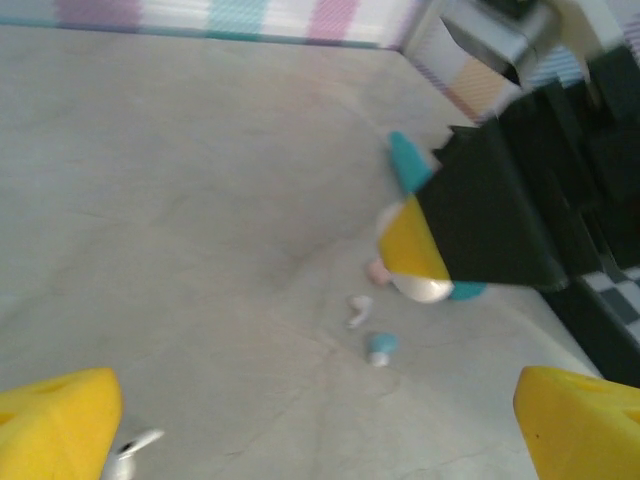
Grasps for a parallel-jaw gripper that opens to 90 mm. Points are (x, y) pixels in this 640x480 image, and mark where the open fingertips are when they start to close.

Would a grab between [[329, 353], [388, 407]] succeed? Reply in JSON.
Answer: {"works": false, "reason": "misses"}

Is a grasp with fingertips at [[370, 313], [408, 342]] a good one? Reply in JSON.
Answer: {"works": false, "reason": "misses"}

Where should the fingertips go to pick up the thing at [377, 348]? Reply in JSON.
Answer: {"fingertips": [[358, 333], [399, 364]]}

